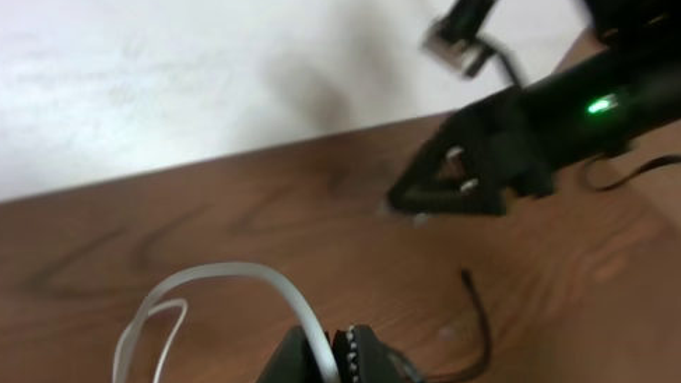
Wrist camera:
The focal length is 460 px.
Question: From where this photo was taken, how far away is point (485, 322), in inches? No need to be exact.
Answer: The estimated depth of point (485, 322) from the camera is 21 inches.

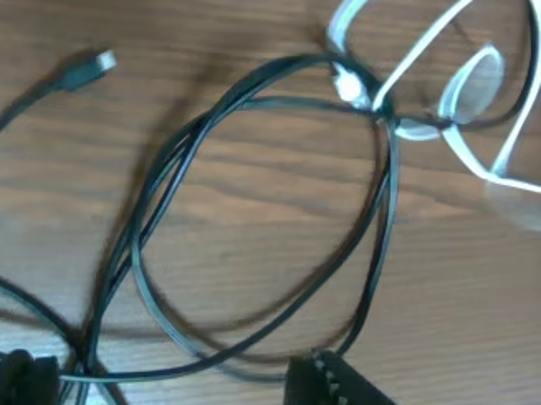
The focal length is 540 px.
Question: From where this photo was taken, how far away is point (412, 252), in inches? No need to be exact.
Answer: The estimated depth of point (412, 252) from the camera is 13 inches.

